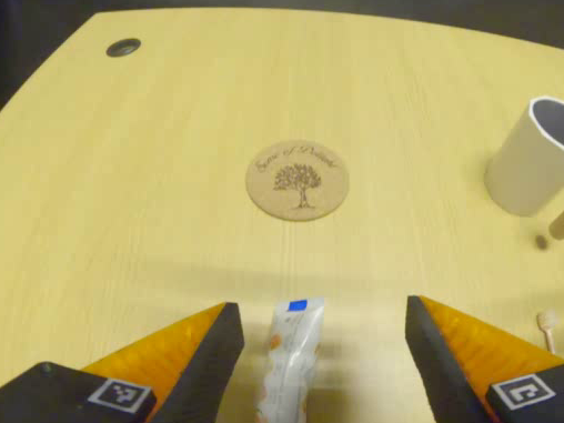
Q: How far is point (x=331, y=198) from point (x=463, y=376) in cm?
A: 25.3 centimeters.
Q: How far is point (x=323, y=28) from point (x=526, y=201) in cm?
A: 43.9 centimeters.
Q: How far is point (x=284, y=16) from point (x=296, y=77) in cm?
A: 20.1 centimeters.
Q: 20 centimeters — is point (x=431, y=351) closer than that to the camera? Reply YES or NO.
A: YES.
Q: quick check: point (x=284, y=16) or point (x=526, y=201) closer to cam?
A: Point (x=526, y=201).
